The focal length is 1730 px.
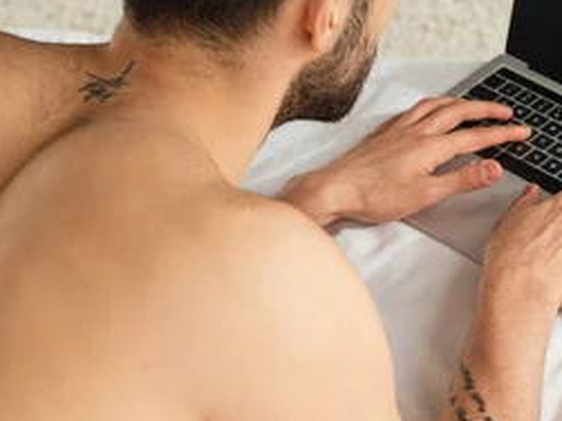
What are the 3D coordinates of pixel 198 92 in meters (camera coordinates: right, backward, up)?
(-0.06, -1.31, 0.09)

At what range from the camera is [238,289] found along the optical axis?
1.13 metres

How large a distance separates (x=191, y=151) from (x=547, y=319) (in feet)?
1.42

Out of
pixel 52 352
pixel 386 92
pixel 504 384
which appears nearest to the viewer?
pixel 52 352

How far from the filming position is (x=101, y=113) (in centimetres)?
125

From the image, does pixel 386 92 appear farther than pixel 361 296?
Yes

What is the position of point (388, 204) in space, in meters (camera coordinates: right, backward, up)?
(0.11, -1.69, 0.01)

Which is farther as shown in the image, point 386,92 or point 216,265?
point 386,92

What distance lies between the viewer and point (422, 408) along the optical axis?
151 cm

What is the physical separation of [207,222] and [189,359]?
90 mm

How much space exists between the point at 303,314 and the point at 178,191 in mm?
119

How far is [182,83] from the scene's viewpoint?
1308 millimetres

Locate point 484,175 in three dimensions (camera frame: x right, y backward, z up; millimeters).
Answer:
(198, -1670, 34)

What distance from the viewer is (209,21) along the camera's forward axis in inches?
51.4

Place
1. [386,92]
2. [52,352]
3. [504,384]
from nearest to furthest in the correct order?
[52,352] < [504,384] < [386,92]

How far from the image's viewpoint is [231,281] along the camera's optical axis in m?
1.13

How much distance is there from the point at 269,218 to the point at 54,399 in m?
0.18

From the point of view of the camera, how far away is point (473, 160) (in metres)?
1.75

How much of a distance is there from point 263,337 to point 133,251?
0.33 feet

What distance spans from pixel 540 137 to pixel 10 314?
77 cm

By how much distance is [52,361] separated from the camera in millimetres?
1134

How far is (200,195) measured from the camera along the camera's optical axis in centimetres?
117

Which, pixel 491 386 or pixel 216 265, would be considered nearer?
pixel 216 265
